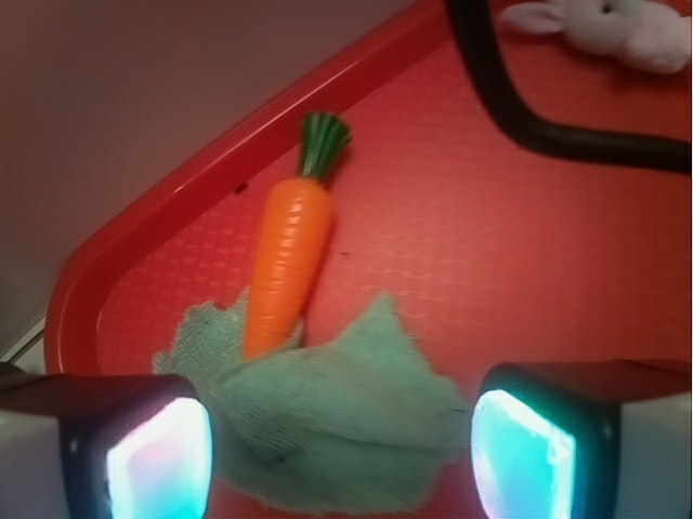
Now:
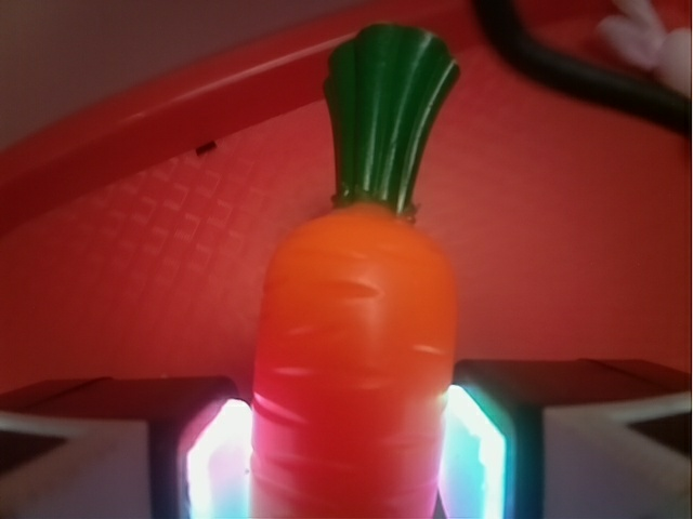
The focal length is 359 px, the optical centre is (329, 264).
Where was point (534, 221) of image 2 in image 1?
[488, 167]
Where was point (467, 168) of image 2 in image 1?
[429, 142]
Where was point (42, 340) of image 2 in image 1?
[161, 323]
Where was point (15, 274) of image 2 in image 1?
[136, 283]
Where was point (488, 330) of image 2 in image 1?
[469, 253]
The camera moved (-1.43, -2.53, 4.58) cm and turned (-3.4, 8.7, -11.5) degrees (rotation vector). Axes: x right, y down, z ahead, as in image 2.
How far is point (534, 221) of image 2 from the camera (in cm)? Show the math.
Same point in image 1: (488, 167)
Lens distortion: small
Without the rotation = (488, 167) rotated by (3.4, -8.7, 11.5) degrees = (446, 177)
Parallax in x = 446 − 534 = -88 px
Pixels from centre = 446 − 329 = 117 px
Depth = (focal length × move right − pixels from centre × move ahead) ÷ parallax = (359 × (-1.43) − 117 × 4.58) ÷ (-88) = (-513.37 − 535.86) ÷ (-88) = -1049.23 ÷ (-88) = 11.9 cm
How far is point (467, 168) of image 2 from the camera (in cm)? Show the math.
Same point in image 1: (429, 142)
Lens distortion: small
Without the rotation = (429, 142) rotated by (3.4, -8.7, 11.5) degrees = (398, 139)
Parallax in x = 398 − 467 = -69 px
Pixels from centre = 398 − 329 = 69 px
Depth = (focal length × move right − pixels from centre × move ahead) ÷ parallax = (359 × (-1.43) − 69 × 4.58) ÷ (-69) = (-513.37 − 316.02) ÷ (-69) = -829.39 ÷ (-69) = 12.0 cm
